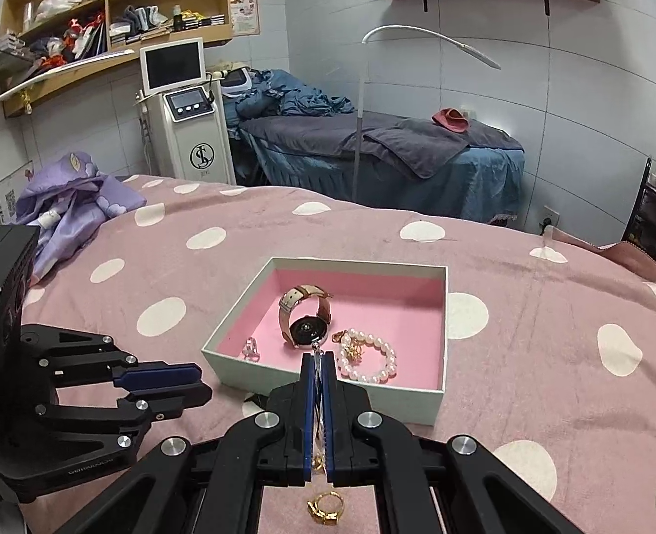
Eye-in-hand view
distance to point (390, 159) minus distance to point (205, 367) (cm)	57.8
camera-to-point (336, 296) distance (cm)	34.7
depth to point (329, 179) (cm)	115.4
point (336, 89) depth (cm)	201.0
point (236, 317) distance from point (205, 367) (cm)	6.0
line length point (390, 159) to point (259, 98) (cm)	127.3
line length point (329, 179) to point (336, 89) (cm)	131.8
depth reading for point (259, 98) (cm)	167.7
